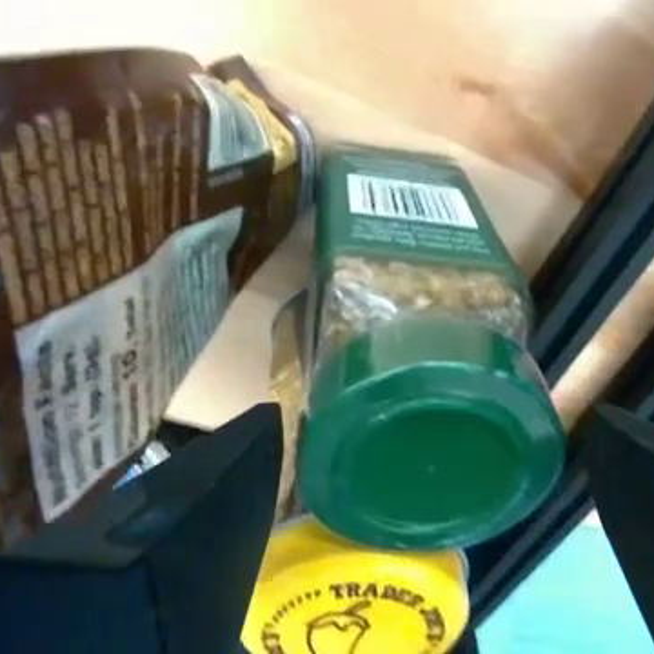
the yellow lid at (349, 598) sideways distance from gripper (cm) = left 1.7
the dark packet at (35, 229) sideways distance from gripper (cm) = left 5.6
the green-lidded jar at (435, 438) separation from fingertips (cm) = 1.3
